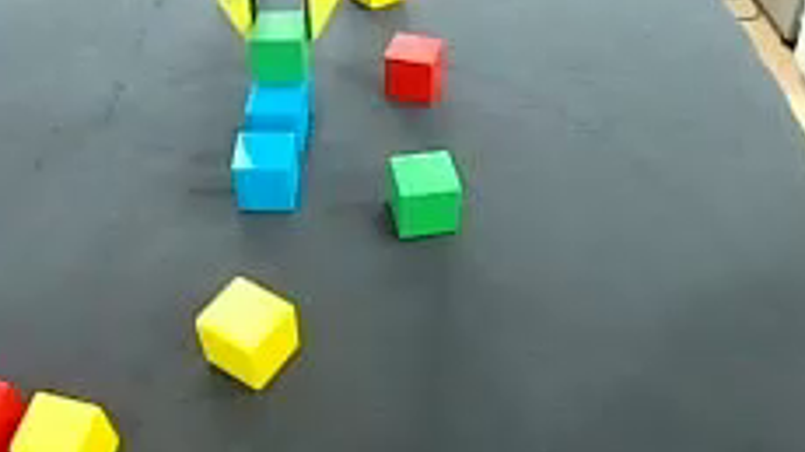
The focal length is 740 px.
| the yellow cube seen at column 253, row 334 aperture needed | 4.0 cm |
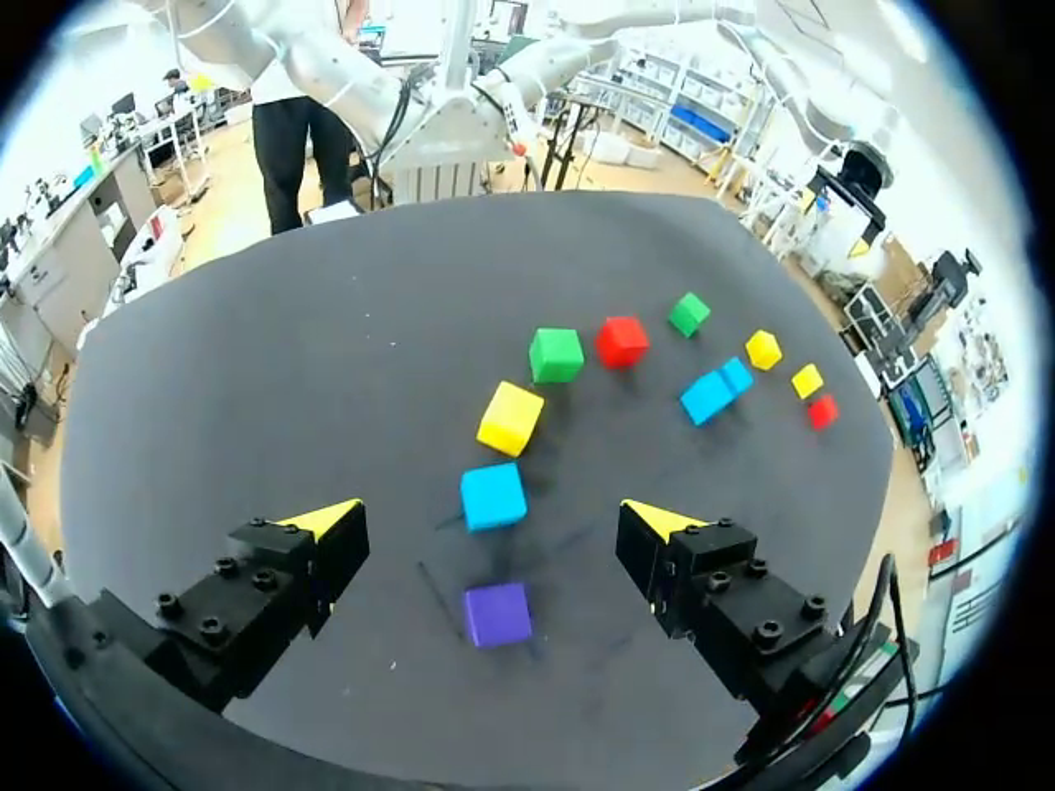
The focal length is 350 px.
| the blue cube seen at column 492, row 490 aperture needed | 3.3 cm |
